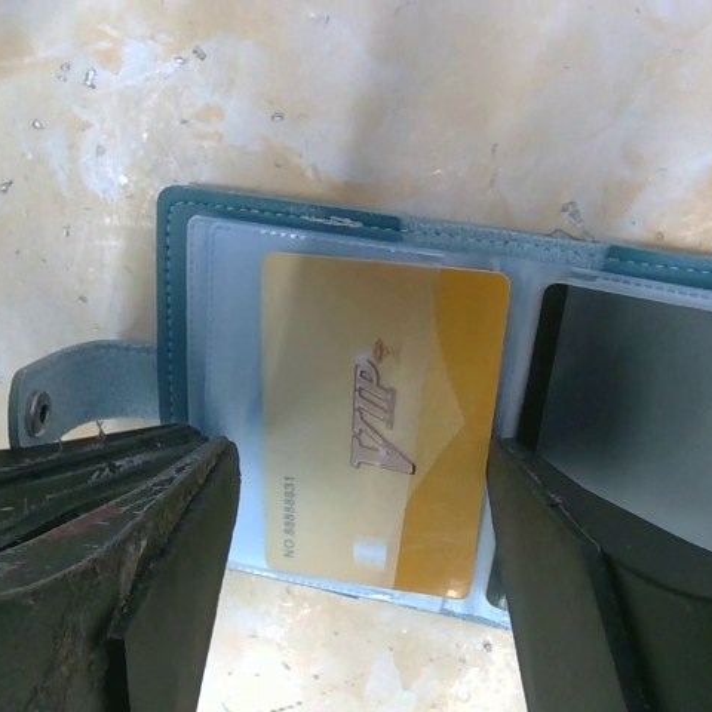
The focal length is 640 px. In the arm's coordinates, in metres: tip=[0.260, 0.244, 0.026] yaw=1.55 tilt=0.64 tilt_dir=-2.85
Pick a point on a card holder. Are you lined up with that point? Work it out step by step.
Card holder: at (690, 364)
Going straight down, the gripper lands at: (367, 446)
Gap right in the image ≈ 0.070 m
Gap up in the image ≈ 0.023 m
Image right, in the arm's axes = (cos(yaw), sin(yaw)) = (cos(1.55), sin(1.55)) = (0.021, 1.000)
Image up, in the arm's axes = (-sin(yaw), cos(yaw)) = (-1.000, 0.021)
Move = gap right × image right + gap up × image up = 0.070 × (0.021, 1.000) + 0.023 × (-1.000, 0.021) = (-0.022, 0.070) m
New position = tip + move = (0.260, 0.244) + (-0.022, 0.070) = (0.238, 0.314) m
Distance to move = √((-0.022)² + 0.070²) = 0.073 m
Lined up (within 0.02 m)? 0.073 ≥ 0.02, so no
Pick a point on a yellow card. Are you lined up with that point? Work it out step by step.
Yellow card: at (384, 330)
Going straight down, the gripper lands at: (367, 446)
Gap right in the image ≈ 0.004 m
Gap up in the image ≈ 0.029 m
Image right, in the arm's axes = (cos(yaw), sin(yaw)) = (cos(1.55), sin(1.55)) = (0.021, 1.000)
Image up, in the arm's axes = (-sin(yaw), cos(yaw)) = (-1.000, 0.021)
Move = gap right × image right + gap up × image up = 0.004 × (0.021, 1.000) + 0.029 × (-1.000, 0.021) = (-0.029, 0.005) m
New position = tip + move = (0.260, 0.244) + (-0.029, 0.005) = (0.231, 0.249) m
Distance to move = √((-0.029)² + 0.005²) = 0.029 m
Lined up (within 0.02 m)? 0.029 ≥ 0.02, so no
